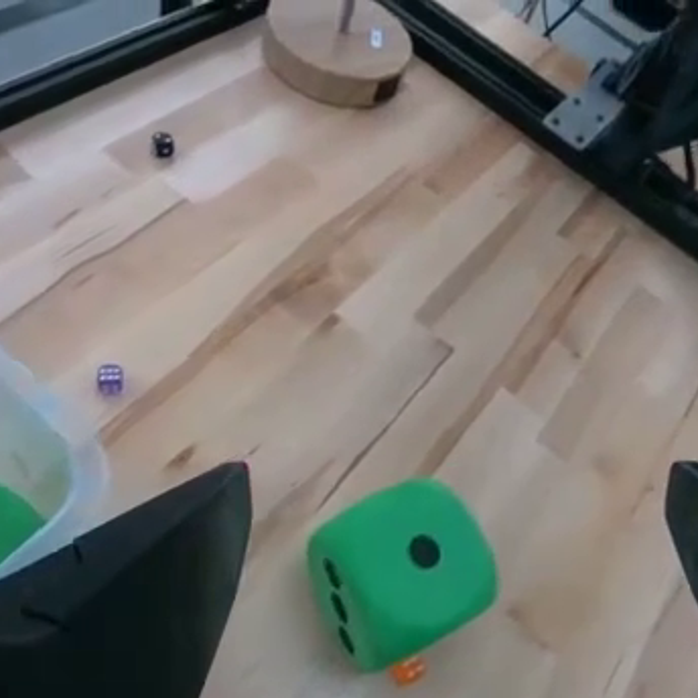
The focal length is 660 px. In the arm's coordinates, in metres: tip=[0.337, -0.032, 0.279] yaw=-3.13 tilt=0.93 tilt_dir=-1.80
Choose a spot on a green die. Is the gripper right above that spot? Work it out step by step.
Green die: at (398, 573)
Spot straight below the gripper: (259, 677)
Gap right in the picture ≈ 0.054 m
Gap up in the picture ≈ 0.041 m
Picture right, in the arm's axes = (cos(yaw), sin(yaw)) = (cos(-3.13), sin(-3.13)) = (-1.000, -0.012)
Picture up, in the arm's axes = (-sin(yaw), cos(yaw)) = (0.012, -1.000)
Move = gap right × picture right + gap up × picture up = 0.054 × (-1.000, -0.012) + 0.041 × (0.012, -1.000) = (-0.054, -0.042) m
Target = tip + move = (0.337, -0.032) + (-0.054, -0.042) = (0.283, -0.074) m
Distance to move = √((-0.054)² + (-0.042)²) = 0.068 m
Lined up (within 0.02 m)? 0.068 ≥ 0.02, so no
